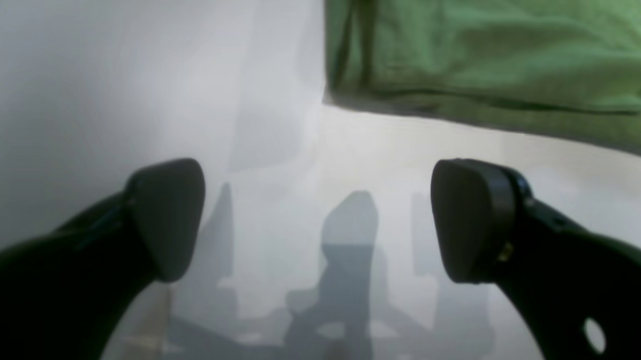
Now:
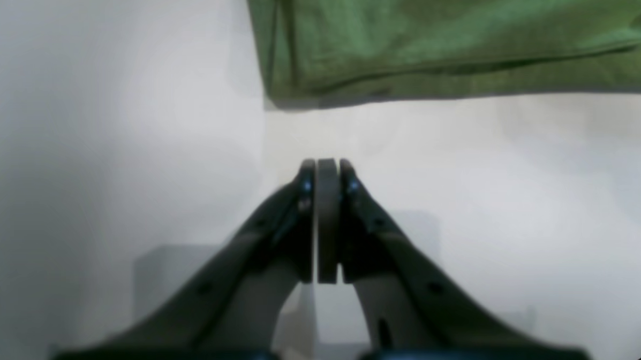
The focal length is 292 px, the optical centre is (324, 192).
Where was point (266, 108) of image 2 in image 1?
[324, 102]
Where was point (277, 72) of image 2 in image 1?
[346, 70]
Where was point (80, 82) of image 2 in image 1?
[154, 41]
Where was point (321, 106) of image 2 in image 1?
[372, 110]
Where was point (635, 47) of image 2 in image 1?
[639, 113]
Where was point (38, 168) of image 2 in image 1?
[91, 114]
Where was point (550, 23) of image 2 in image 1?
[576, 79]
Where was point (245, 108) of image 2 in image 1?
[306, 98]
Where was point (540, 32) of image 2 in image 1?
[568, 84]
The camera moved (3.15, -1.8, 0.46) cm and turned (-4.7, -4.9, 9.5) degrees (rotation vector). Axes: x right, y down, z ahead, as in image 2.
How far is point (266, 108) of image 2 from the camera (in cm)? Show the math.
Same point in image 1: (324, 102)
Lens distortion: small
With the camera's turn undone = (324, 102) rotated by (4.7, 4.9, -9.5) degrees = (332, 74)
Shift in x = 332 - 266 = 66 px
Pixels from centre = 332 - 324 = 8 px
Depth = (focal length * move right - pixels from centre * move ahead) / shift = (292 * 3.15 - 8 * 0.46) / 66 = (919.8 - 3.68) / 66 = 916.12 / 66 = 13.9 cm
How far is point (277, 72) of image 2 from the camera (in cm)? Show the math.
Same point in image 1: (346, 70)
Lens distortion: small
With the camera's turn undone = (346, 70) rotated by (4.7, 4.9, -9.5) degrees = (349, 36)
Shift in x = 349 - 277 = 72 px
Pixels from centre = 349 - 324 = 25 px
Depth = (focal length * move right - pixels from centre * move ahead) / shift = (292 * 3.15 - 25 * 0.46) / 72 = (919.8 - 11.5) / 72 = 908.3 / 72 = 12.6 cm
